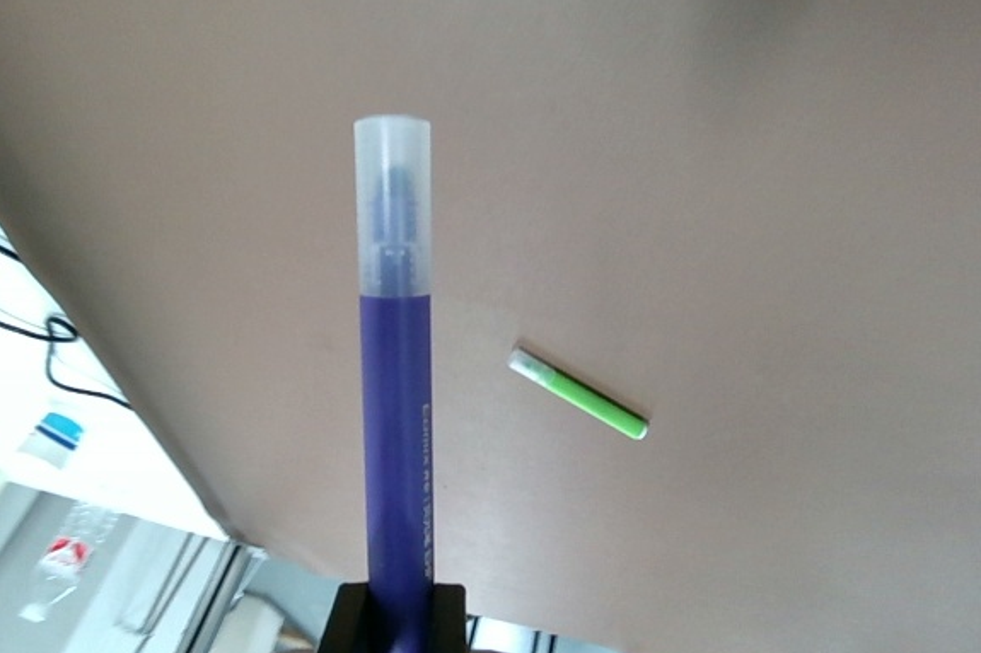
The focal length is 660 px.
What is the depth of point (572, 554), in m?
0.794
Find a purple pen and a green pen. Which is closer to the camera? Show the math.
Purple pen: pixel (391, 142), depth ≈ 12.9 cm
Green pen: pixel (555, 381), depth ≈ 51.1 cm
Comparison: 12.9 < 51.1
Closer: purple pen
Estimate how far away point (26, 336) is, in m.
0.714
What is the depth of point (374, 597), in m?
0.152
